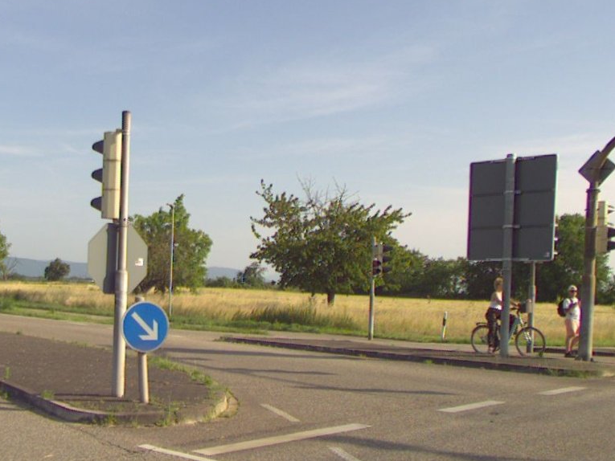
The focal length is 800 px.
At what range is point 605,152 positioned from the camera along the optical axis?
1934 cm

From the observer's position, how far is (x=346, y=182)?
163 feet

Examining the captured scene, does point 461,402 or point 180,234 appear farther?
point 180,234

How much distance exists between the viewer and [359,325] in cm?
3428

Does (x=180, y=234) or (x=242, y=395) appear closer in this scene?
(x=242, y=395)

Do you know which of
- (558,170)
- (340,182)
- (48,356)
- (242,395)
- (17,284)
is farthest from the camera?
(17,284)

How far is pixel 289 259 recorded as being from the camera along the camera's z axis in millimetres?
47388

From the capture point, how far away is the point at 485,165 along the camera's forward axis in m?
20.2

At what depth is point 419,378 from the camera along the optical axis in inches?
585

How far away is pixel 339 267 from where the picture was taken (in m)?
47.8

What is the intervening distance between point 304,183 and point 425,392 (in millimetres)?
39120

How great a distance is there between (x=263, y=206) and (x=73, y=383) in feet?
131

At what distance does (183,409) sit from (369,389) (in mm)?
4439

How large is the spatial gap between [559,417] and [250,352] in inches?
381

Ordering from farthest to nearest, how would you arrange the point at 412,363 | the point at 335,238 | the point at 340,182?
1. the point at 340,182
2. the point at 335,238
3. the point at 412,363

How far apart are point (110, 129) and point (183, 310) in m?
29.2

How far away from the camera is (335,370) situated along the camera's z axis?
619 inches

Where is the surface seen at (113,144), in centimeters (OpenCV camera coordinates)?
(-251, -111, 1029)

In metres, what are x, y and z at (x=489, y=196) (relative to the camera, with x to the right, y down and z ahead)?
(4.07, -0.72, 20.11)

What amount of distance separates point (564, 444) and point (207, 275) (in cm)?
5271

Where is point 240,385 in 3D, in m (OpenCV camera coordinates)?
(-1.05, 2.37, 12.68)

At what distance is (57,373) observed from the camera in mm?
11796
